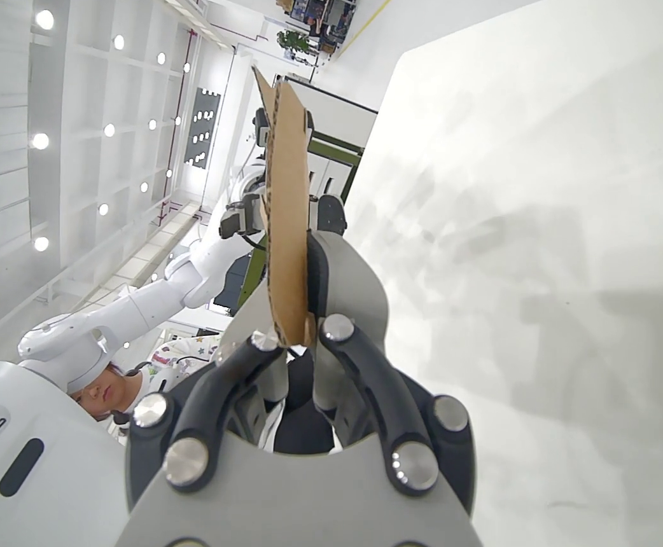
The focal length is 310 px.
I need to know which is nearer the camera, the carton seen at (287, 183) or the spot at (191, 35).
The carton seen at (287, 183).
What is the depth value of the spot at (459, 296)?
286 mm.
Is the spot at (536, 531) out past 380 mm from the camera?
No.
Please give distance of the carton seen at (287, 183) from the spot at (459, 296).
233 mm.
